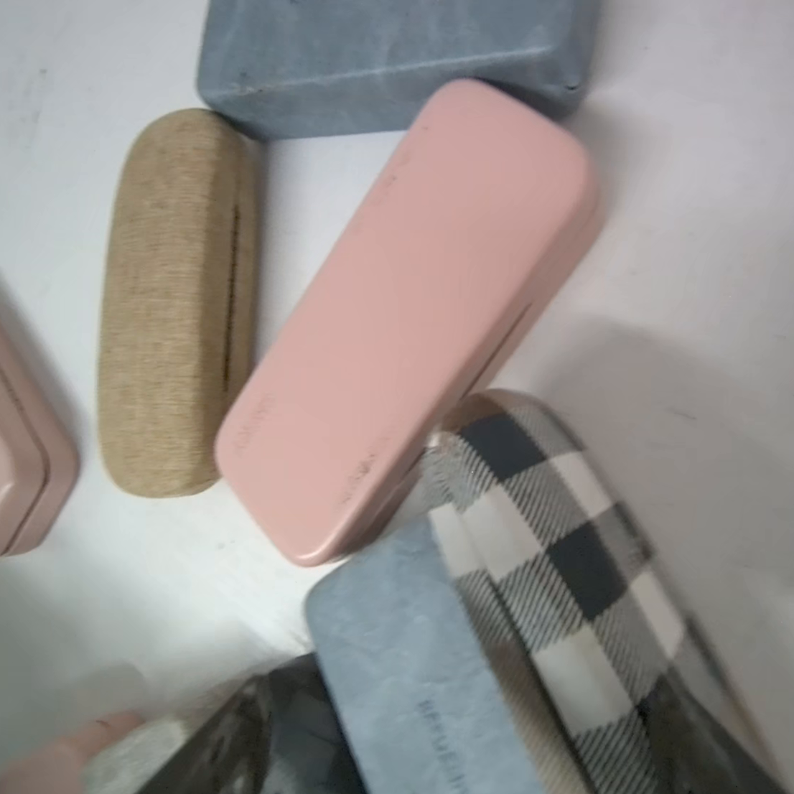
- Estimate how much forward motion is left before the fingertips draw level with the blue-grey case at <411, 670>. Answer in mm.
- The blue-grey case at <411, 670>: 24 mm.
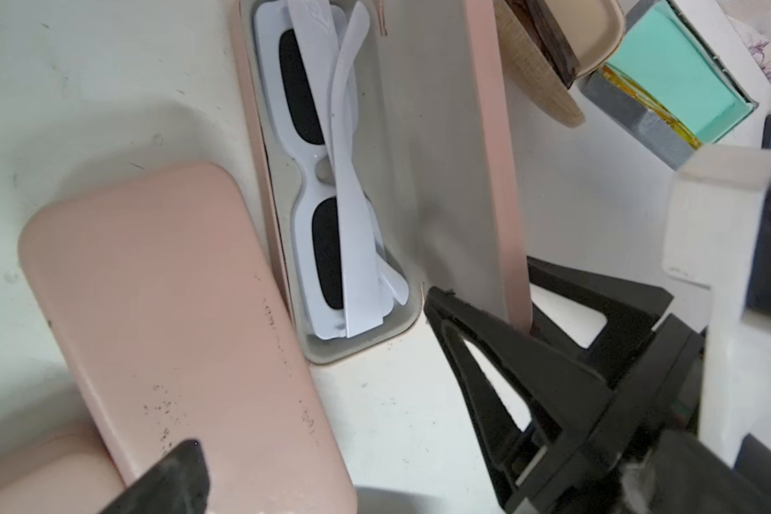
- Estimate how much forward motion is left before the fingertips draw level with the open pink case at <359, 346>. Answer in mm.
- The open pink case at <359, 346>: 110 mm.
